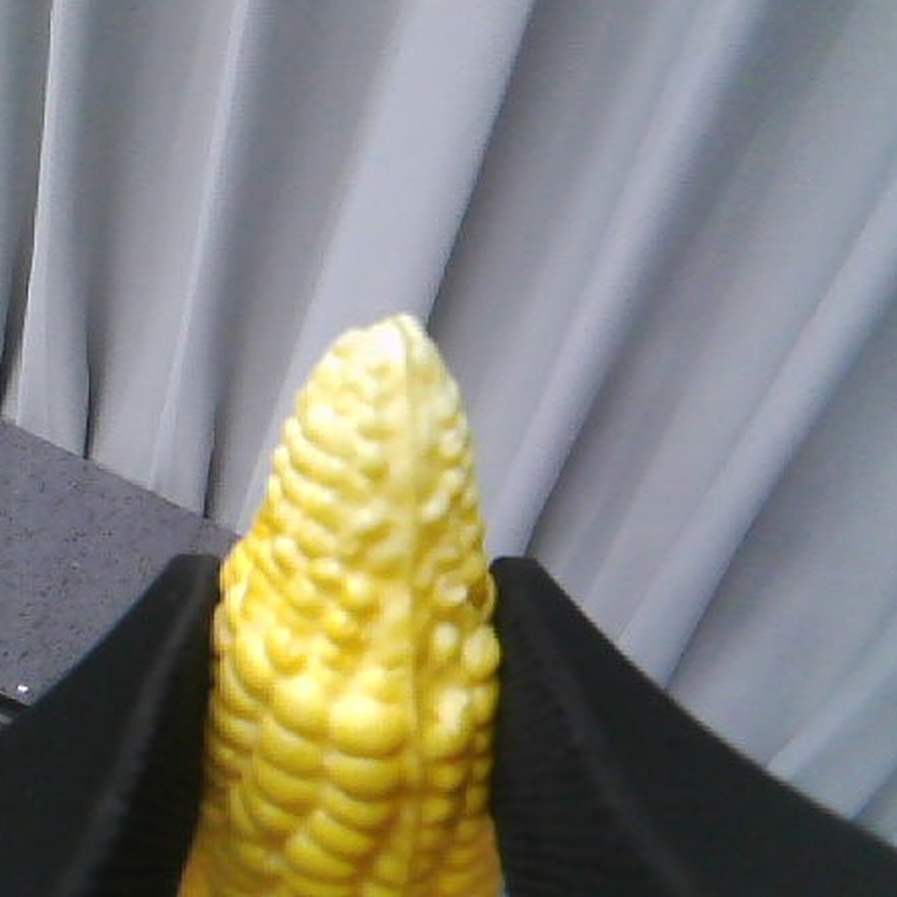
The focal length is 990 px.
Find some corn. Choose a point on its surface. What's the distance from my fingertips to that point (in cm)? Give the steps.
Where the fingertips would meet: pixel (360, 630), depth ~ 12.0 cm
Corn: pixel (354, 643), depth ~ 9.9 cm
Ahead = object depth - fingertip depth = 9.9 - 12.0 = -2.1 cm
Right of the fingertips ~ -0.1 cm
Down from the fingertips ~ -0.4 cm
Distance = sqrt(ahead**2 + right**2 + down**2) = sqrt((-2.1)**2 + (-0.1)**2 + (-0.4)**2) = 2.1 cm
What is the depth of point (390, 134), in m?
0.611
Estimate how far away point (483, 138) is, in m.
0.583
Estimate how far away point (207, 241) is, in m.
0.674
